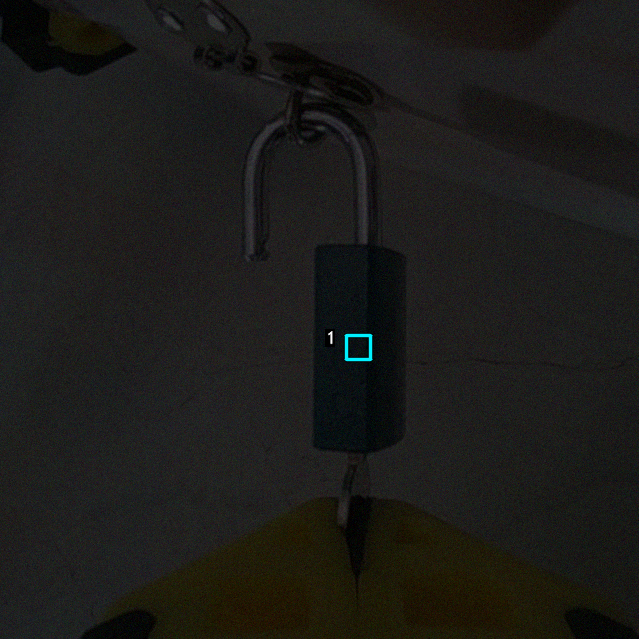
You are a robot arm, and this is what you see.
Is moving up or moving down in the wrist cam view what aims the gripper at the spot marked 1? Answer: up
